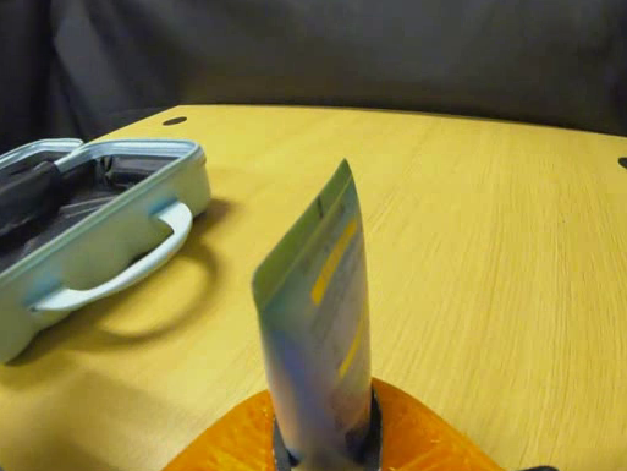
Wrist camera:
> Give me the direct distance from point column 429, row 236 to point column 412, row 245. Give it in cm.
That's roughly 2.2 cm.
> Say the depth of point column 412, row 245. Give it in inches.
I'd estimate 13.1 in.
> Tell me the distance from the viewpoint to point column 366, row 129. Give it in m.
Approximately 0.617 m.
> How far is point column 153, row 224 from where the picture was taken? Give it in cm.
About 33.0 cm from the camera.
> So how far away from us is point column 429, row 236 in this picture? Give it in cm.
34.1 cm from the camera.
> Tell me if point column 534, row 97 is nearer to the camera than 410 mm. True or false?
false
